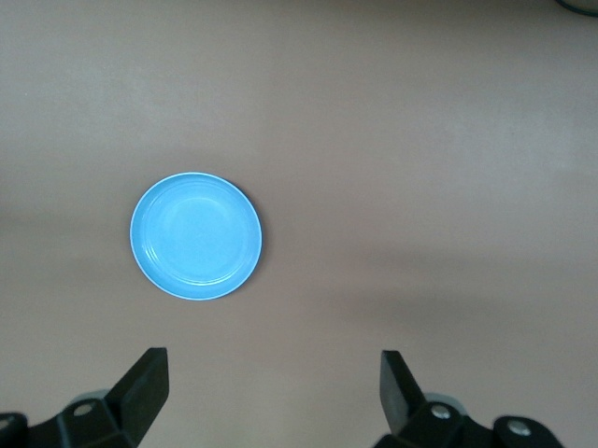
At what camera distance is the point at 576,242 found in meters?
0.595

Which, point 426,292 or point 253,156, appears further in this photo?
point 426,292

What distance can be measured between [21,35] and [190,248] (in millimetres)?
389

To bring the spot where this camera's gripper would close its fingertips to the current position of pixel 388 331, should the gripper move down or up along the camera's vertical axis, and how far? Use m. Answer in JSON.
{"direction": "down", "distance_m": 0.120}

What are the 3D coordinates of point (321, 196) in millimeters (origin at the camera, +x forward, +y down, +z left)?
(570, -46, -32)

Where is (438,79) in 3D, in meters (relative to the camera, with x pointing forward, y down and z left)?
(0.547, -0.222, -0.209)

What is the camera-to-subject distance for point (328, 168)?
56.4 centimetres

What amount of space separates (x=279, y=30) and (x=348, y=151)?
0.671ft

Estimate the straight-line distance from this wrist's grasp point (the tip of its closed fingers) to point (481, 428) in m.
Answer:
0.087

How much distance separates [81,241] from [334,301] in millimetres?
417

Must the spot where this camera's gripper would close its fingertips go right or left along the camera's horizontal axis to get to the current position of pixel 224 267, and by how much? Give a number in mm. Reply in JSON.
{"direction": "left", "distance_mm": 111}

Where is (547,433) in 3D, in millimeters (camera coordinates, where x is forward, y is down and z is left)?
(94, 55, -64)

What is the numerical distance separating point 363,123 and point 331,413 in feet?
1.623

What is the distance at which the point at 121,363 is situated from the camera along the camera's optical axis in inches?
23.77

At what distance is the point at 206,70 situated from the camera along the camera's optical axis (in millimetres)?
535

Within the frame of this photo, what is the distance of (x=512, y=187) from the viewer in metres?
0.577

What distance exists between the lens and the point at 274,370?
613 millimetres

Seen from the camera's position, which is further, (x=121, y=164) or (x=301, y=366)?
(x=301, y=366)

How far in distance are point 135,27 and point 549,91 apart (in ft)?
2.080

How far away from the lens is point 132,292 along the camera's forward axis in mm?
585

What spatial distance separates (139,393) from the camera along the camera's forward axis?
123 millimetres

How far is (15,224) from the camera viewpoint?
0.561 metres

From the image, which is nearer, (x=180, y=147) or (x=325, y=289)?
(x=180, y=147)

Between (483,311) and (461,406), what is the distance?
0.180 meters

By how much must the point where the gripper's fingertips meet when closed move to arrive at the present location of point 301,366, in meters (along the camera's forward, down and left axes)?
(0.450, 0.180, -0.011)
